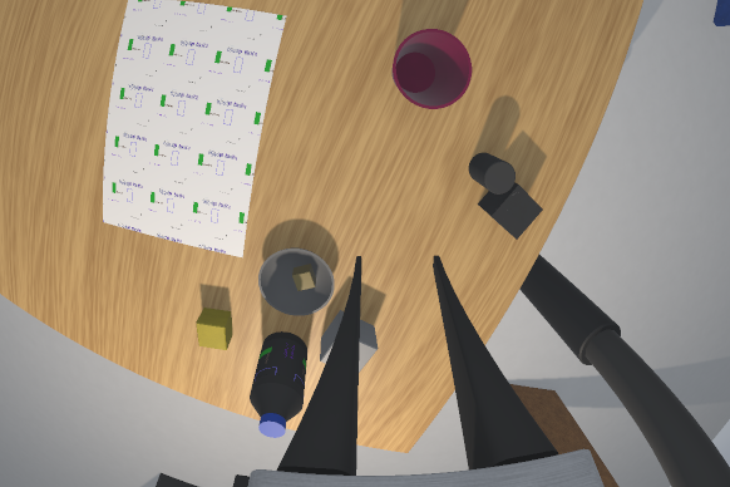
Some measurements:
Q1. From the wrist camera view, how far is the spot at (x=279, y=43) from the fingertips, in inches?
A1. Something like 12.3 in.

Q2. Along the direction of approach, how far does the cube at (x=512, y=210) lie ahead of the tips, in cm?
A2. Approx. 21.4 cm.

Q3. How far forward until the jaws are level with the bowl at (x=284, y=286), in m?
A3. About 0.218 m.

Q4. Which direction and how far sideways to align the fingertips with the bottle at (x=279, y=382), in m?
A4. Should be 0.124 m to the left.

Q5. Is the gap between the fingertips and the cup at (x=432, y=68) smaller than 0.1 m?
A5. No

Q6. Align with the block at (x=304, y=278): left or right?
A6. The block at (x=304, y=278)? left.

